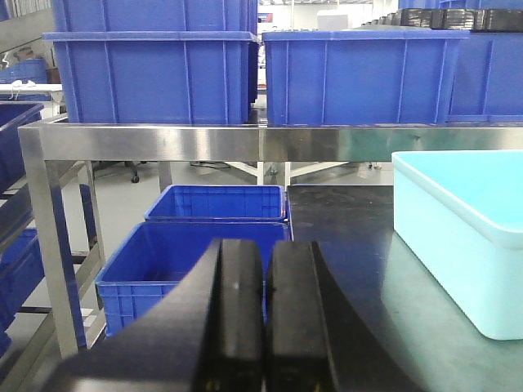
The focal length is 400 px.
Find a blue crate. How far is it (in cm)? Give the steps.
Position in the image: (328, 77)
Endpoints: (267, 79), (453, 75)
Apparent size = √((453 - 267)² + (79 - 75)²) = 186 px
Actual size ≈ 32.0 cm
Depth = focal length × actual size / apparent size = 400 × 32.0 / 186 = 68.8 cm
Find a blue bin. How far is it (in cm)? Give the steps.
Position in the image: (136, 77)
Endpoints: (61, 78), (248, 78)
Apparent size = 248 - 61 = 187 px
Actual size ≈ 32.6 cm
Depth = focal length × actual size / apparent size = 400 × 32.6 / 187 = 69.7 cm
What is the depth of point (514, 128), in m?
0.659
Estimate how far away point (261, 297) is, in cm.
9.8
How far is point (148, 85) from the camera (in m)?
0.708
